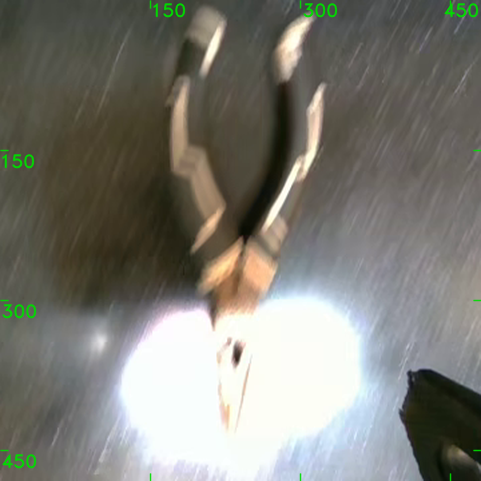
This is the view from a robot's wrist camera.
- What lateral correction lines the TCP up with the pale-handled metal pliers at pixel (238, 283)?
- Right by 1.5 cm
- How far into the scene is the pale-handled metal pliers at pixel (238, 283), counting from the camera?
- Roughly 16.8 cm
